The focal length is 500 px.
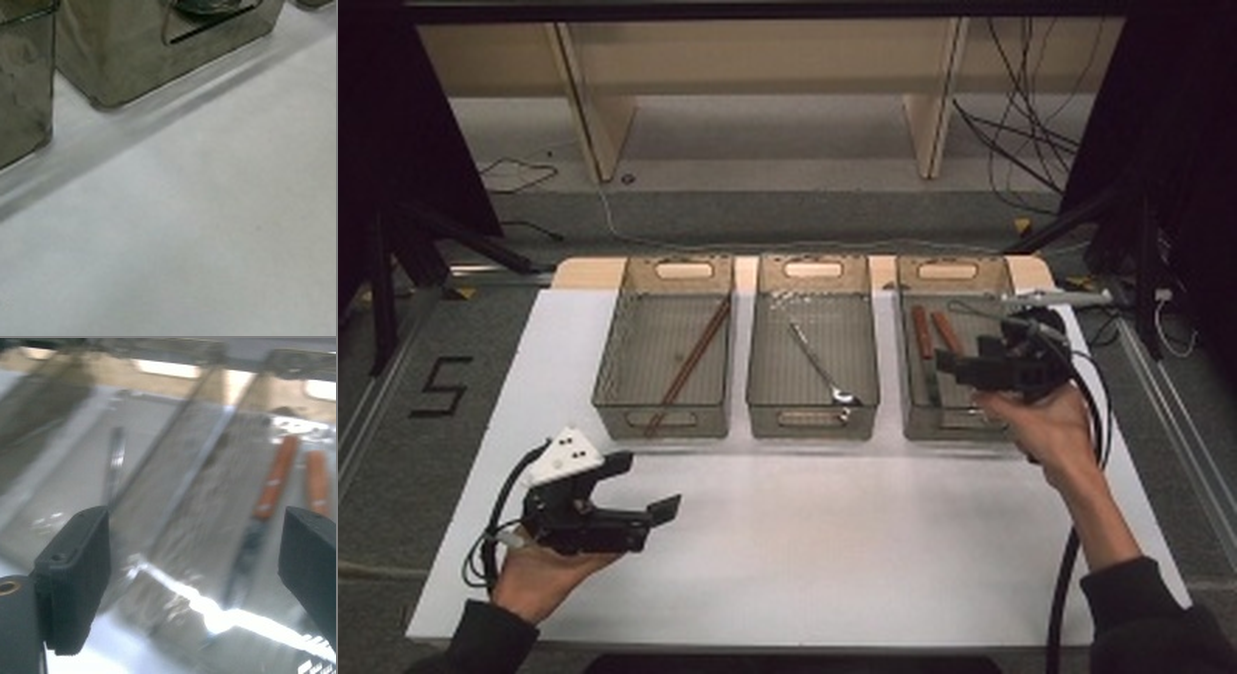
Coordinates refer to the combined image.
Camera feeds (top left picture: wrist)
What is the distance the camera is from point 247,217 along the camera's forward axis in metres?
0.24

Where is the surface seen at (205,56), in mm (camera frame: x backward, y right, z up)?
(-298, 22, 65)

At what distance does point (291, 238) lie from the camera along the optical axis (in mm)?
233

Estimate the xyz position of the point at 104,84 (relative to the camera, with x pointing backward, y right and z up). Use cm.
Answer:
(-25.1, -3.2, 4.2)

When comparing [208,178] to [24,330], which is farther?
[208,178]

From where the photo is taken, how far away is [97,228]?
0.712ft

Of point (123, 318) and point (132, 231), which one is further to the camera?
point (132, 231)

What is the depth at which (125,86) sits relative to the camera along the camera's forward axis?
0.26m

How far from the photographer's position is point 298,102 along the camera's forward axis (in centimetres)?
30.0

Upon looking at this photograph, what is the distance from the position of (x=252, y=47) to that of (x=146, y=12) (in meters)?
0.12

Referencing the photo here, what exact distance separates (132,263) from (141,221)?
0.072ft

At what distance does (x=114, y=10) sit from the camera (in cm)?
21.7

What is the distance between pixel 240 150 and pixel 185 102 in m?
0.04

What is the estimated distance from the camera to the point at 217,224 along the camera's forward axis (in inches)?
9.07

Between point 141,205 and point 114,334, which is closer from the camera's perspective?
point 114,334

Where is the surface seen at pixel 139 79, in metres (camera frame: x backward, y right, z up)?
(-0.264, -0.016, 0.046)

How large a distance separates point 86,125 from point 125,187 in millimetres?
44

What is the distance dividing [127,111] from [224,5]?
109 millimetres

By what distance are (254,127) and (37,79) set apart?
0.13 meters

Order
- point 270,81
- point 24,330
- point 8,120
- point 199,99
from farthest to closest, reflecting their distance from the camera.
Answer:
point 270,81 → point 199,99 → point 8,120 → point 24,330

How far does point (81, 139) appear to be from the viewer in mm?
250

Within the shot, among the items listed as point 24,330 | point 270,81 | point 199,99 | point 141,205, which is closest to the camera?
point 24,330

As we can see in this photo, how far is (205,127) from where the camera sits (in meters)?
0.27
